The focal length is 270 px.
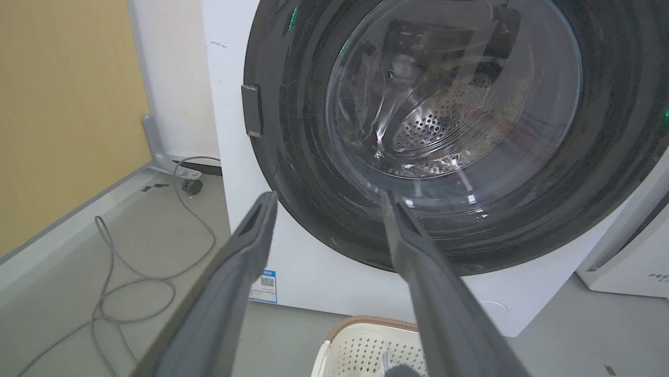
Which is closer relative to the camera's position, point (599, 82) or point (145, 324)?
point (599, 82)

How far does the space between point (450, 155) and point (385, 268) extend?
0.201m

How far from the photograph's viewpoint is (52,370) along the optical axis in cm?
46.0

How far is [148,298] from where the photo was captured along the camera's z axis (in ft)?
1.993

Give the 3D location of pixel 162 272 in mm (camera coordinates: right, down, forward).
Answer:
(-440, 215, 671)

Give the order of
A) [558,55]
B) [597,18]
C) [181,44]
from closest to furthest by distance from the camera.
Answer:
[597,18] < [558,55] < [181,44]

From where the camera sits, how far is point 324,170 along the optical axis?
379mm

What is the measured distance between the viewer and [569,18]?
0.854 ft

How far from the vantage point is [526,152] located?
1.195 feet

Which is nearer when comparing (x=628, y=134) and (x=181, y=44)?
(x=628, y=134)

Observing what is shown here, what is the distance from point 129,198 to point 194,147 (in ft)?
0.932

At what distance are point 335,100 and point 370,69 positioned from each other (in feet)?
0.194

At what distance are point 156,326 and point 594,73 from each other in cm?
83.3

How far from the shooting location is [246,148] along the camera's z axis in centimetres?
38.0

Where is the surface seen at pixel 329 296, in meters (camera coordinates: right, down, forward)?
(-0.012, 0.221, 0.543)

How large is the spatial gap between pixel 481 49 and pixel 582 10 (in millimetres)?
100

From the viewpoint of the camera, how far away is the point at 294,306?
22.77 inches

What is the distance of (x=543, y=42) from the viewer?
0.290 m

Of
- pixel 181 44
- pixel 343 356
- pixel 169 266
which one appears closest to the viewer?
pixel 343 356

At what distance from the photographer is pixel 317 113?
349mm

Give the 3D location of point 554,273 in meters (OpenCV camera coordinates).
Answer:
(0.382, 0.148, 0.447)

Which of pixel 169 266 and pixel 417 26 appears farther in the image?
pixel 169 266

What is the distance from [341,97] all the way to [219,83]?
0.158 meters
